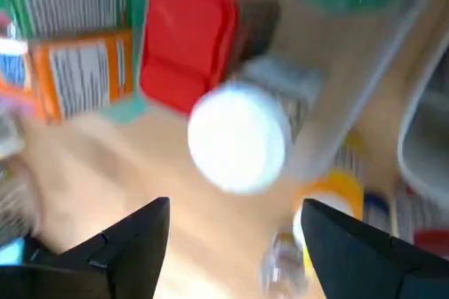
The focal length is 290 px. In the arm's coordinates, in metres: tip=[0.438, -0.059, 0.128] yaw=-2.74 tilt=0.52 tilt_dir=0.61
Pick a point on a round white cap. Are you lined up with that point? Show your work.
Round white cap: pixel (237, 127)
Going straight down, the gripper lands at: (256, 184)
Offset right in the picture ~ -0.009 m
Offset up in the picture ~ 0.025 m
Picture right, in the arm's axes = (cos(yaw), sin(yaw)) = (cos(-2.74), sin(-2.74)) = (-0.920, -0.391)
Picture up, in the arm's axes = (-sin(yaw), cos(yaw)) = (0.391, -0.920)
Move = offset right * picture right + offset up * picture up = -0.009 * (-0.920, -0.391) + 0.025 * (0.391, -0.920) = (0.018, -0.019) m
New position = tip + move = (0.438, -0.059) + (0.018, -0.019) = (0.456, -0.078) m
Length of the move = sqrt(0.018**2 + (-0.019)**2) = 0.026 m
Lined up (within 0.02 m)? 0.026 >= 0.02, so no
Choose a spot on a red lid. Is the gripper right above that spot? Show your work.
Red lid: pixel (190, 23)
Going straight down, the gripper lands at: (256, 184)
Offset right in the picture ~ -0.044 m
Offset up in the picture ~ 0.064 m
Picture right, in the arm's axes = (cos(yaw), sin(yaw)) = (cos(-2.74), sin(-2.74)) = (-0.920, -0.391)
Picture up, in the arm's axes = (-sin(yaw), cos(yaw)) = (0.391, -0.920)
Move = offset right * picture right + offset up * picture up = -0.044 * (-0.920, -0.391) + 0.064 * (0.391, -0.920) = (0.066, -0.042) m
New position = tip + move = (0.438, -0.059) + (0.066, -0.042) = (0.504, -0.101) m
Length of the move = sqrt(0.066**2 + (-0.042)**2) = 0.078 m
Lined up (within 0.02 m)? 0.078 >= 0.02, so no
